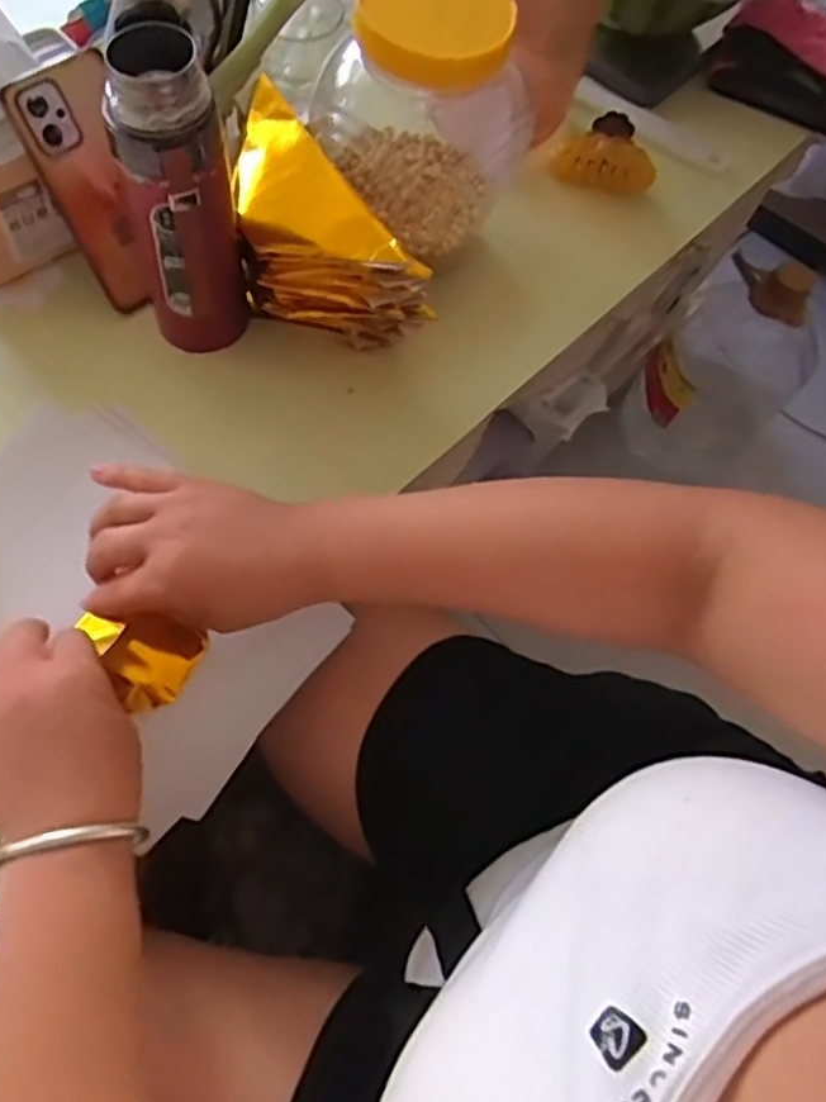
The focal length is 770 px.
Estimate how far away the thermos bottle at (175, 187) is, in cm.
48.0
